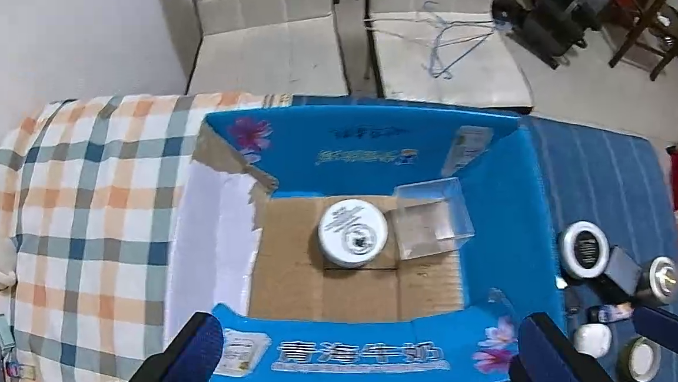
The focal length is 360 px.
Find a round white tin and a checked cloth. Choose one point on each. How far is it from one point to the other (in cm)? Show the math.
Round white tin: pixel (354, 233), depth ~ 36.3 cm
Checked cloth: pixel (89, 221), depth ~ 37.7 cm
Difference in the image plane ~ 36.1 cm
Depth difference = 37.7 - 36.3 = 1.4 cm
Total distance = sqrt(difference in the image plane**2 + depth difference**2) = sqrt(36.1**2 + 1.4**2) = 36.1 cm
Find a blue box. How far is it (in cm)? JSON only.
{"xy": [360, 356], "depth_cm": 30.3}
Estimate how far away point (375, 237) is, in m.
0.362
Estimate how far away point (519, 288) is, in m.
0.316
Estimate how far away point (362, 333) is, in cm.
34.2
